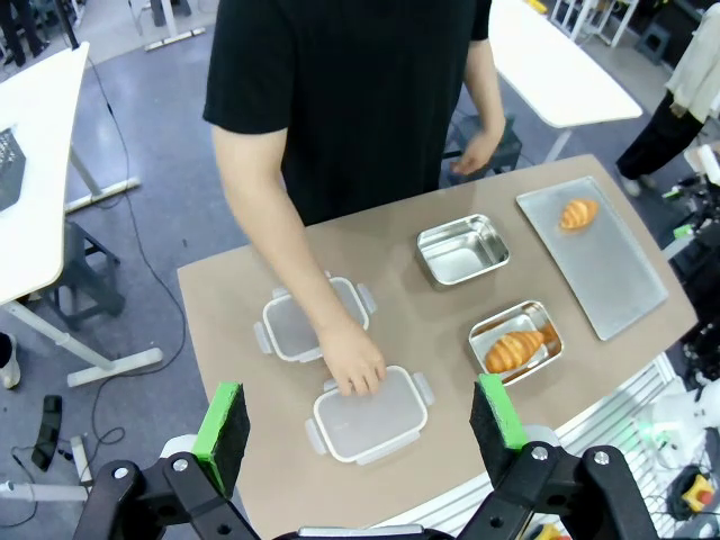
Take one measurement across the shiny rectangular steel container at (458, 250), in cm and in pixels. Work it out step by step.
Real size ≈ 12.5 cm
Edges: (452, 222), (473, 276)
Apparent size = √((473 − 452)² + (276 − 222)²) = 58 px
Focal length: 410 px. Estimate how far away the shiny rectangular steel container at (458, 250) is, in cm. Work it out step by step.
Depth = focal length × real size ÷ apparent size = 410 × 12.5 ÷ 58 = 88.4 cm
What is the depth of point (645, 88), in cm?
295.5
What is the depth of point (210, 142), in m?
2.136
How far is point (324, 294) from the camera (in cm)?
64.4
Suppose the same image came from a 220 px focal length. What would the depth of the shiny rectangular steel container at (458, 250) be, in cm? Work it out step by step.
Depth = focal length × real size ÷ apparent size = 220 × 12.5 ÷ 58 = 47.4 cm
